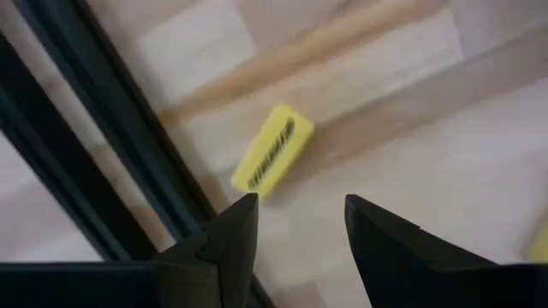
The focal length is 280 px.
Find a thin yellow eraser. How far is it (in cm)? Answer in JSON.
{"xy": [286, 132], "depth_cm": 14.2}
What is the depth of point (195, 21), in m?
0.139
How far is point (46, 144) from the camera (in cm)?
16.2
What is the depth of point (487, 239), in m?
0.154
